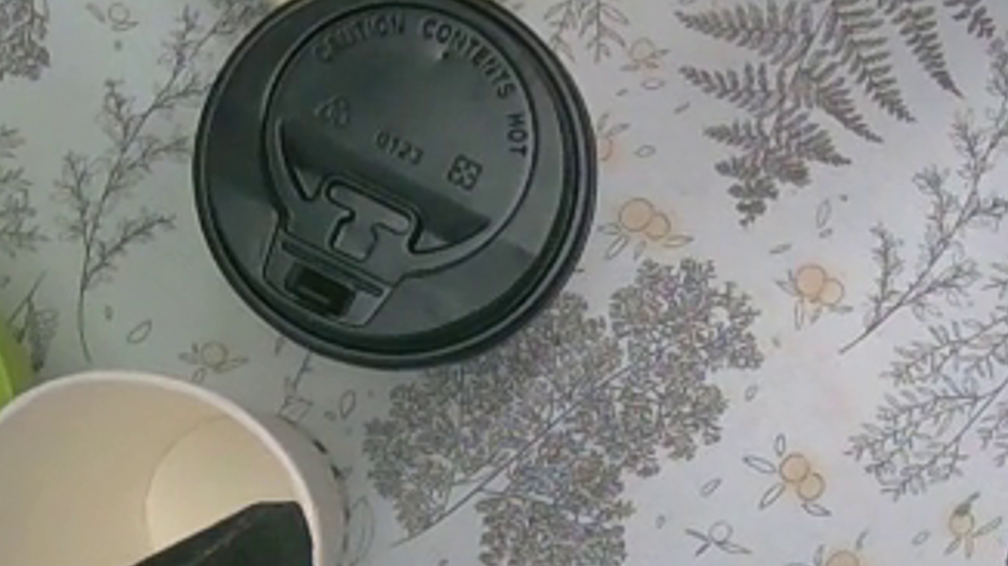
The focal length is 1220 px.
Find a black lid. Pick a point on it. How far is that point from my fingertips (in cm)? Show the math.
Where the fingertips would meet: at (660, 538), depth ~ 14.9 cm
Black lid: at (397, 171), depth ~ 26.7 cm
Ahead = object depth - fingertip depth = 26.7 - 14.9 = 11.8 cm
Right of the fingertips ~ -5.9 cm
Down from the fingertips ~ -6.6 cm
Distance = sqrt(ahead**2 + right**2 + down**2) = sqrt(11.8**2 + (-5.9)**2 + (-6.6)**2) = 14.8 cm
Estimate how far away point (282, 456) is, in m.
0.275
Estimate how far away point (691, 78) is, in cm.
38.9
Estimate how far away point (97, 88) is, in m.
0.373
